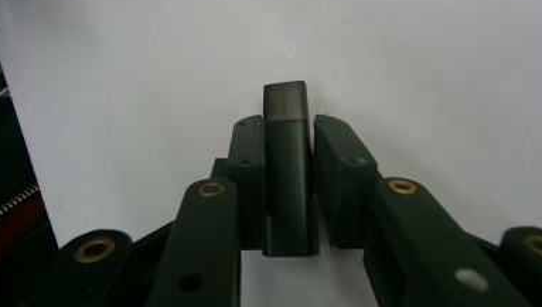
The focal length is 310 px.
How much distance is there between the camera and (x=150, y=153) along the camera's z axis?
0.444 feet

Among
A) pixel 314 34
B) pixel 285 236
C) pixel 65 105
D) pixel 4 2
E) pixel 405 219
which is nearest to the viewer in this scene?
pixel 405 219

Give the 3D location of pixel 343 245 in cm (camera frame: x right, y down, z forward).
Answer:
(2.0, 2.5, 8.4)

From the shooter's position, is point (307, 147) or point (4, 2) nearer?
point (307, 147)

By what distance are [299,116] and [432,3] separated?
3.14 inches

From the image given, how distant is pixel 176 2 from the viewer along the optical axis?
0.160 m

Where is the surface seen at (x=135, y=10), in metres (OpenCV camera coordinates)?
(-0.075, -0.079, 0.166)

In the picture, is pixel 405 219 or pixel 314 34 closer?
pixel 405 219

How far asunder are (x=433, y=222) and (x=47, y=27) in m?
0.223

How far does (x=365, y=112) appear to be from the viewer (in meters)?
0.117

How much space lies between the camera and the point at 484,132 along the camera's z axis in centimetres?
10.5

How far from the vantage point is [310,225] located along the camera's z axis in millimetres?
88

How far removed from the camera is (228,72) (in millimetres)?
138

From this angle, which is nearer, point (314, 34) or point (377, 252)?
point (377, 252)

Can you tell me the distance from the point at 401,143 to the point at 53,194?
153mm

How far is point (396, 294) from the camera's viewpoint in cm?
6.5

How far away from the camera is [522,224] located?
9.4 cm

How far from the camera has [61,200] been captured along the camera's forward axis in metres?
0.139

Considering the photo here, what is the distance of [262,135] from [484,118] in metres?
0.077

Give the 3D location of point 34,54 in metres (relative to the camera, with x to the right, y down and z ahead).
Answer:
(-0.138, -0.058, 0.175)

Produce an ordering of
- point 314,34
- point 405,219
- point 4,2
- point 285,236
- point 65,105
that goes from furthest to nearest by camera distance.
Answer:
point 4,2 > point 65,105 > point 314,34 > point 285,236 > point 405,219

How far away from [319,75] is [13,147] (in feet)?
0.570

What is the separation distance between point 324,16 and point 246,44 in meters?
0.037
